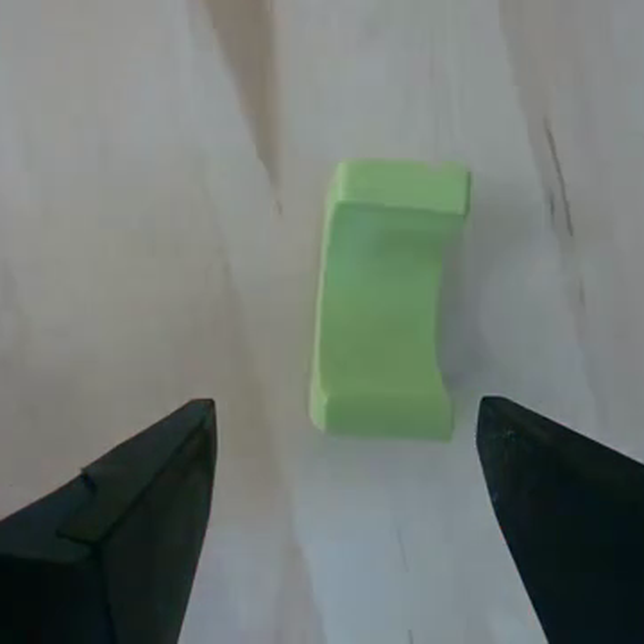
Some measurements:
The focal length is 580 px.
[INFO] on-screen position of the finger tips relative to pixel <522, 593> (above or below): Above.
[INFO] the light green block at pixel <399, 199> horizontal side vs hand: Right.
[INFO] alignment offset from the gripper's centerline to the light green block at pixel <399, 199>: Right: 11 millimetres, up: 38 millimetres.
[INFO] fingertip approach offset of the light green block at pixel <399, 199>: 36 millimetres.
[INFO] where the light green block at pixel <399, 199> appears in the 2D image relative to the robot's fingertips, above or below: Above.
